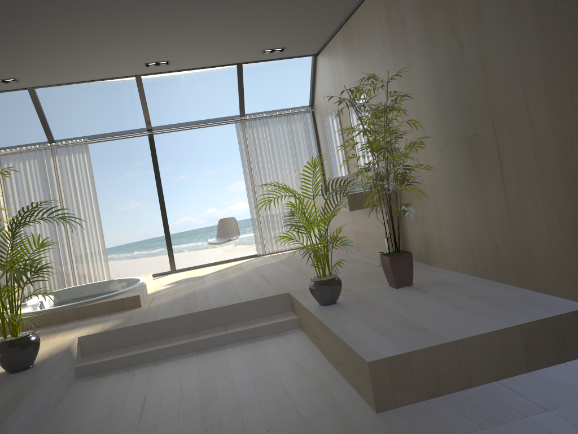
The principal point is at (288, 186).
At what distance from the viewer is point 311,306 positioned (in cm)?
390

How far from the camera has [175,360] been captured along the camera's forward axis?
397 cm

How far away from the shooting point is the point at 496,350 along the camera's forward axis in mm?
2667

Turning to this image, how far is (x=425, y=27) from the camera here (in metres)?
4.07

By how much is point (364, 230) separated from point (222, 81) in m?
12.9

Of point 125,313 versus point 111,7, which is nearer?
point 111,7

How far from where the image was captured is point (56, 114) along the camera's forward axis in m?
16.0

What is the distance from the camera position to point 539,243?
10.4 feet

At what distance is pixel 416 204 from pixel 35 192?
5116 millimetres

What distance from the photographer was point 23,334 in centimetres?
349

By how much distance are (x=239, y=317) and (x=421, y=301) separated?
5.63ft

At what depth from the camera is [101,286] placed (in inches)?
254

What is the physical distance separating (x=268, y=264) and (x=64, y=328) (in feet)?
8.72

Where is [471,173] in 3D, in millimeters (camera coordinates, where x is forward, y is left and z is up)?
(3783, -1378, 100)

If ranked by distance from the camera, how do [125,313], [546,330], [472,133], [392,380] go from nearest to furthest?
[392,380]
[546,330]
[472,133]
[125,313]

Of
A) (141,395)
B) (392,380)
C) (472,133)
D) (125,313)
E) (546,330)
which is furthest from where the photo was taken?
(125,313)

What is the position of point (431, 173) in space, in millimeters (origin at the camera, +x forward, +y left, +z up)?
(4389, -1252, 116)

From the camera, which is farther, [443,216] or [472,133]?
[443,216]

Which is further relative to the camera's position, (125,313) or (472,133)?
(125,313)

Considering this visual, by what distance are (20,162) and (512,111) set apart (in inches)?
246

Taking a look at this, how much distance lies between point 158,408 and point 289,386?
2.67 feet

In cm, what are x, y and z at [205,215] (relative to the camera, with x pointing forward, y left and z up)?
(1753, 292, -100)

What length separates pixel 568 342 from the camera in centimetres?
275
